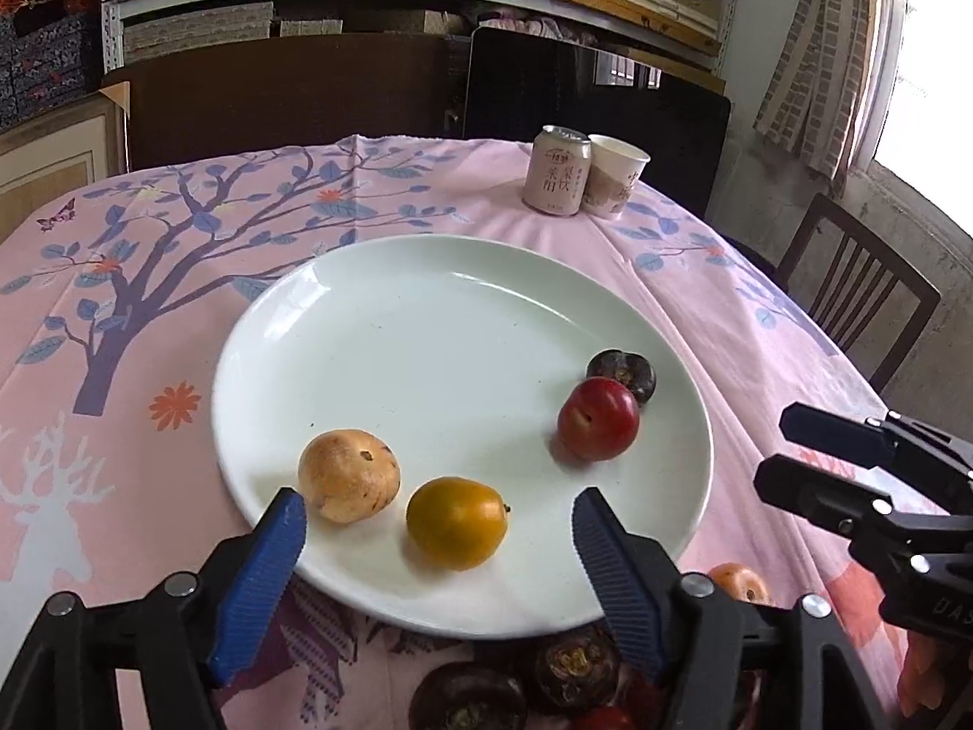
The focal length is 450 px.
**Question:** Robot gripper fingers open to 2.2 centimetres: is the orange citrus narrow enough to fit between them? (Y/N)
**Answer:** N

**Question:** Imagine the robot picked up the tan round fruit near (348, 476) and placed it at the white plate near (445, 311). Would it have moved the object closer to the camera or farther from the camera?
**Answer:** Farther

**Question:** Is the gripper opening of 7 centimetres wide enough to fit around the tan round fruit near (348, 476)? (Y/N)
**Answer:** Y

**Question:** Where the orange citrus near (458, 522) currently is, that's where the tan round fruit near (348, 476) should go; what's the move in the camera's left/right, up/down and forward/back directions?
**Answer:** 4.0 centimetres to the right, 1.5 centimetres down, 0.6 centimetres back

